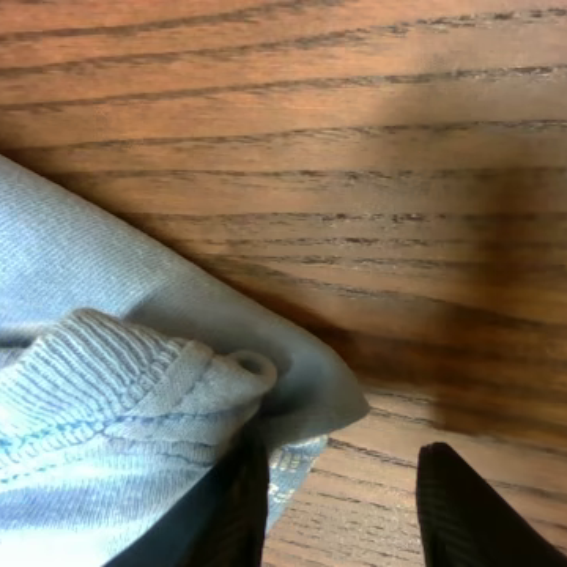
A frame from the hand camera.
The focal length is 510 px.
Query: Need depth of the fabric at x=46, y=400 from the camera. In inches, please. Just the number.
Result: 3.3
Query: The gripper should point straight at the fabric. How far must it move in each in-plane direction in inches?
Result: left 1.9; up 0.7
